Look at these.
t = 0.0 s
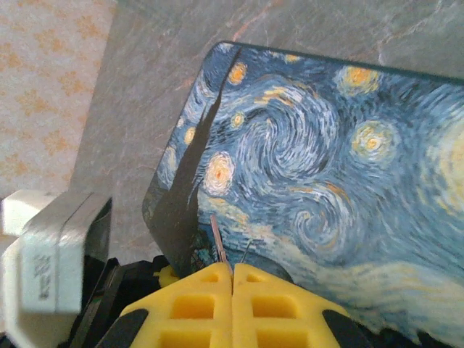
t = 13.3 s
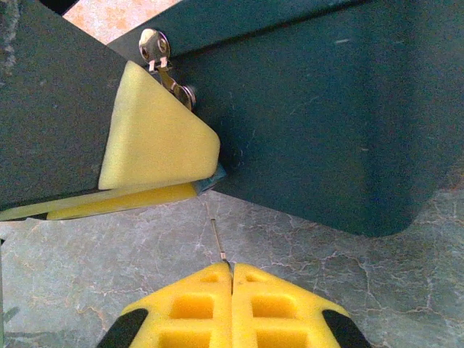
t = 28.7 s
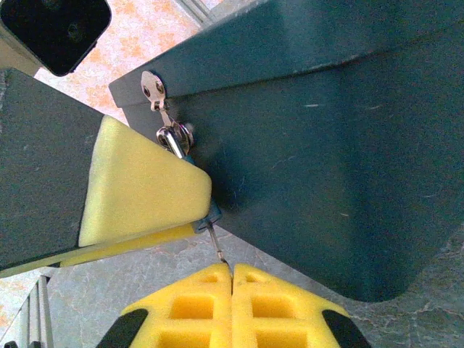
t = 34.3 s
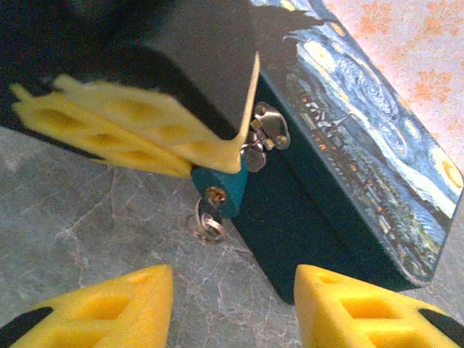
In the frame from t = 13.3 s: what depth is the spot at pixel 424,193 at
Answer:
83 millimeters
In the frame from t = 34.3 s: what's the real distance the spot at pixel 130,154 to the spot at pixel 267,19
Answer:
105 millimeters
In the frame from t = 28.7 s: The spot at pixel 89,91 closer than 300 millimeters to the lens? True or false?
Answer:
False
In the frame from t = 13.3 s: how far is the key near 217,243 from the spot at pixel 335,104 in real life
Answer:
156 millimeters
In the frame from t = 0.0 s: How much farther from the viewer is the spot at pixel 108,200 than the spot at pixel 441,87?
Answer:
58 millimeters
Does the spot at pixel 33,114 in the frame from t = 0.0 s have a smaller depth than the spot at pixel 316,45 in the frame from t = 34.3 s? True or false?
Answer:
False
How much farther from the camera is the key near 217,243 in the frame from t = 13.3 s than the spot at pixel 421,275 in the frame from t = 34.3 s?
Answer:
97 millimeters
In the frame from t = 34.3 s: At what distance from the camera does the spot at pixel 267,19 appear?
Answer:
144 millimeters
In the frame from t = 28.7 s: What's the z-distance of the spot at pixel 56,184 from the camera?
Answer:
73 millimeters
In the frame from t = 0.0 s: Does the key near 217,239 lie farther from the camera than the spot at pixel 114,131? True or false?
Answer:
False
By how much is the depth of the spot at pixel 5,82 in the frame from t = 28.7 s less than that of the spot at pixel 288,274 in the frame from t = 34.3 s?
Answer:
70 millimeters
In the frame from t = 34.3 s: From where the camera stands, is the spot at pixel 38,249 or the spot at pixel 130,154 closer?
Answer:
The spot at pixel 130,154
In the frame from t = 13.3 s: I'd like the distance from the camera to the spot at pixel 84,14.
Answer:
609 millimeters
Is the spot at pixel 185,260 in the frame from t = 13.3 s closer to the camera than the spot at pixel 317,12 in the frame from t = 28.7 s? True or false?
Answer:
False
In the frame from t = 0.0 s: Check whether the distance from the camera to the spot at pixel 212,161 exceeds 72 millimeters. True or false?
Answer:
True
